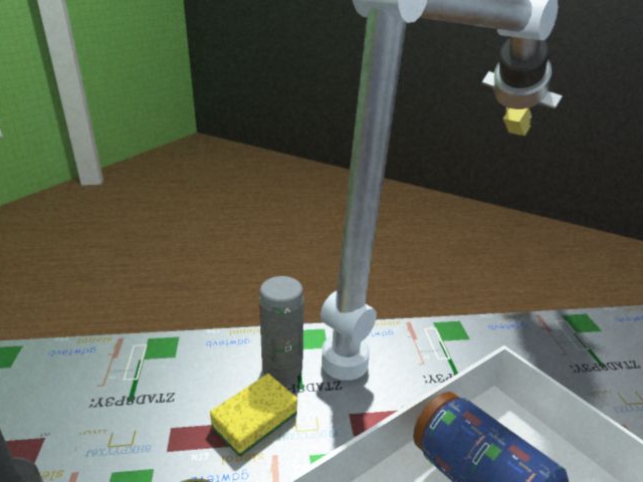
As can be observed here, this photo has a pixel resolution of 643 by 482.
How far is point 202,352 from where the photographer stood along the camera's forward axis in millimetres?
767

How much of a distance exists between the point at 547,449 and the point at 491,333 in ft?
0.74

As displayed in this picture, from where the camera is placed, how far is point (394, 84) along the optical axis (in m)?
0.55

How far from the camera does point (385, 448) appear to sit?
0.60 metres

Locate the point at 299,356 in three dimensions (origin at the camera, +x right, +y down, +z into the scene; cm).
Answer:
(-3.1, 16.7, 70.9)

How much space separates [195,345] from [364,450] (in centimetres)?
33.5

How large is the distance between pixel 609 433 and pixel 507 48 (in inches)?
21.53

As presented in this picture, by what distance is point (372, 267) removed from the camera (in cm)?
253.9

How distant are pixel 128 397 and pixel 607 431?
0.62 m

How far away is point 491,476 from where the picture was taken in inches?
19.08

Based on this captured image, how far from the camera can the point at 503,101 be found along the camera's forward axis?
2.634 feet

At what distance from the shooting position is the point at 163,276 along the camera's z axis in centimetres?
241.6

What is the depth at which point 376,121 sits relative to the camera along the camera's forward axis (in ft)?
1.82

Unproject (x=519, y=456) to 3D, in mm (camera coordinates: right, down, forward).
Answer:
(197, 214, 486)

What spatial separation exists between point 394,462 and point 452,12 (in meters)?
0.54

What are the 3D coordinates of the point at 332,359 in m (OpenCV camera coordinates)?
(0.015, 0.173, 0.715)

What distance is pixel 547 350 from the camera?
0.79 meters
